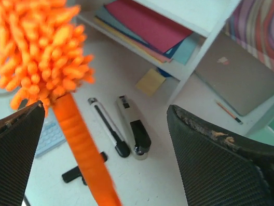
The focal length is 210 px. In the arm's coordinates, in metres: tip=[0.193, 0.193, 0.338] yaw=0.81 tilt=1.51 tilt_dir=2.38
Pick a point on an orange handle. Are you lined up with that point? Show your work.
Orange handle: at (80, 148)
Going straight down, the gripper lands at: (96, 188)
Gap right in the picture: about -0.021 m
Gap up in the picture: about -0.006 m, ignoring height (the point only appears above the landing spot because of the viewpoint)
Picture right, in the arm's axes = (cos(yaw), sin(yaw)) = (cos(0.81), sin(0.81)) = (0.689, 0.724)
Picture up, in the arm's axes = (-sin(yaw), cos(yaw)) = (-0.724, 0.689)
Move = gap right * picture right + gap up * picture up = -0.021 * (0.689, 0.724) + (-0.006) * (-0.724, 0.689) = (-0.010, -0.019) m
Goal = tip + move = (0.193, 0.193) + (-0.010, -0.019) = (0.183, 0.174) m
Length of the move = sqrt((-0.010)^2 + (-0.019)^2) = 0.021 m
Lined up (within 0.02 m)? 0.021 >= 0.02, so no
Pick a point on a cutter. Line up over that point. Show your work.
Cutter: at (108, 127)
Going straight down, the gripper lands at: (96, 188)
Gap right in the picture: about 0.024 m
Gap up in the picture: about 0.129 m
Picture right, in the arm's axes = (cos(yaw), sin(yaw)) = (cos(0.81), sin(0.81)) = (0.689, 0.724)
Picture up, in the arm's axes = (-sin(yaw), cos(yaw)) = (-0.724, 0.689)
Move = gap right * picture right + gap up * picture up = 0.024 * (0.689, 0.724) + 0.129 * (-0.724, 0.689) = (-0.077, 0.106) m
Goal = tip + move = (0.193, 0.193) + (-0.077, 0.106) = (0.116, 0.299) m
Length of the move = sqrt((-0.077)^2 + 0.106^2) = 0.131 m
Lined up to begin with (within 0.02 m)? 0.131 >= 0.02, so no
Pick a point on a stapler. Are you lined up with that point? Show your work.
Stapler: at (135, 125)
Going straight down, the gripper lands at: (96, 188)
Gap right in the picture: about 0.078 m
Gap up in the picture: about 0.117 m
Picture right, in the arm's axes = (cos(yaw), sin(yaw)) = (cos(0.81), sin(0.81)) = (0.689, 0.724)
Picture up, in the arm's axes = (-sin(yaw), cos(yaw)) = (-0.724, 0.689)
Move = gap right * picture right + gap up * picture up = 0.078 * (0.689, 0.724) + 0.117 * (-0.724, 0.689) = (-0.031, 0.137) m
Goal = tip + move = (0.193, 0.193) + (-0.031, 0.137) = (0.162, 0.330) m
Length of the move = sqrt((-0.031)^2 + 0.137^2) = 0.140 m
Lined up (within 0.02 m)? 0.140 >= 0.02, so no
